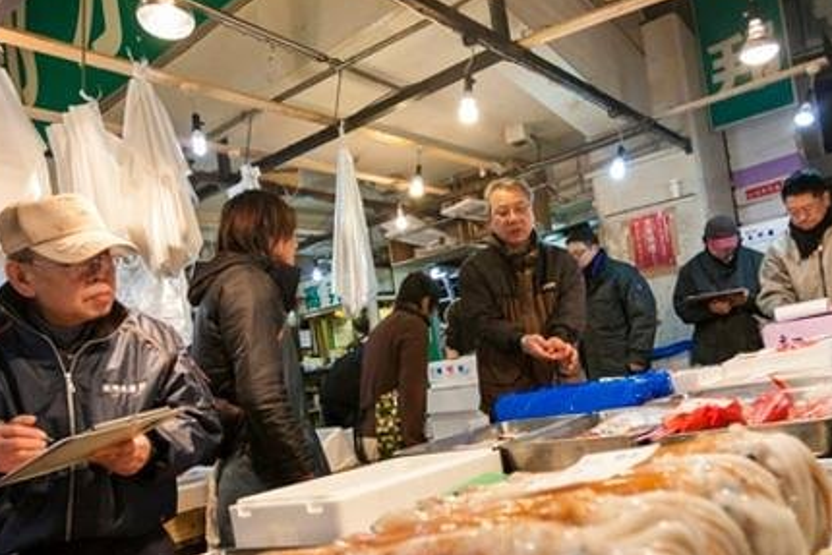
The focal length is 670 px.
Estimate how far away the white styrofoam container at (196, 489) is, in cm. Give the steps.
Edges: (196, 467), (196, 509)
True size ≈ 27.7 cm
Size in pixels = 509 − 467 = 42 px
Distance from the camera = focal length × true size / size in pixels = 670 × 27.7 / 42 = 441.9 cm
